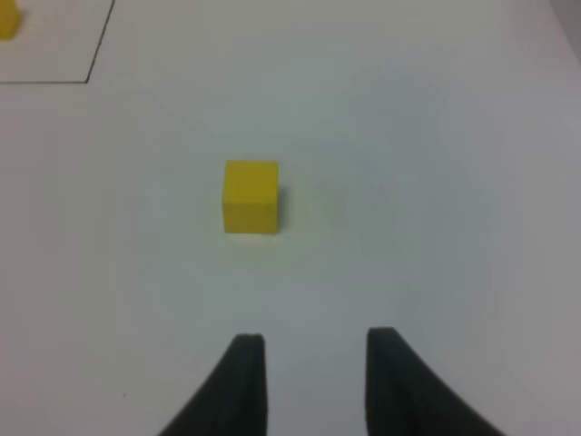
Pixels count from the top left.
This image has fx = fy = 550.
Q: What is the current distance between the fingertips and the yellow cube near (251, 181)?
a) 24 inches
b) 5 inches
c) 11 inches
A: c
